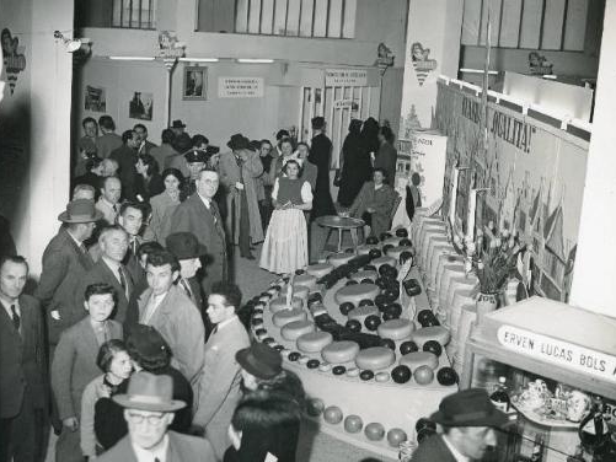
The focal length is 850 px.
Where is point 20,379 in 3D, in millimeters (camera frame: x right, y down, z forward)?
(-1879, 967, 5518)

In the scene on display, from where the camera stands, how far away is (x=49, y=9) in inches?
323

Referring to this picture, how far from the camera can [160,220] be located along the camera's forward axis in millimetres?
9008

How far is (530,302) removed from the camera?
4.56 meters

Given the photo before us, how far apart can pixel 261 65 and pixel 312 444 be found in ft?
34.3

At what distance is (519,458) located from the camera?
4.94 metres

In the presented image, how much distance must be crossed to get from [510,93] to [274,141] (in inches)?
307

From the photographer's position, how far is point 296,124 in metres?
16.3

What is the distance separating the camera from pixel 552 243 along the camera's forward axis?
6.10 metres

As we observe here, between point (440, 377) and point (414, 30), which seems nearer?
point (440, 377)

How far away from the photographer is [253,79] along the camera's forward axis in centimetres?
1606

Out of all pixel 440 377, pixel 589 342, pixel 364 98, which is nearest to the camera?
pixel 589 342

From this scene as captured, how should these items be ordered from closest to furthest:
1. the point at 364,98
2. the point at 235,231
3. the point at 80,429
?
1. the point at 80,429
2. the point at 235,231
3. the point at 364,98

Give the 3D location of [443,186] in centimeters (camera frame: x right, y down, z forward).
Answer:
(168, -56, 1056)

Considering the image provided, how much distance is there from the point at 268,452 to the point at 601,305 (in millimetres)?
2008

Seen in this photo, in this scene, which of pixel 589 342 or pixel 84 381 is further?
pixel 84 381

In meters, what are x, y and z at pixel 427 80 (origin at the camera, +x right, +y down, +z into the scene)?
(1.91, -2.42, 13.60)

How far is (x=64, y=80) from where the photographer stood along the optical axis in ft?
27.2

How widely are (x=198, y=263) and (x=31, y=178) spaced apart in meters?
2.68

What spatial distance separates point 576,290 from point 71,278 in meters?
3.71

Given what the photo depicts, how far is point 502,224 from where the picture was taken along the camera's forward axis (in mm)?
7481

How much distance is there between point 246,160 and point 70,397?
709cm

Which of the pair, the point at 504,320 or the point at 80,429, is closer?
the point at 504,320
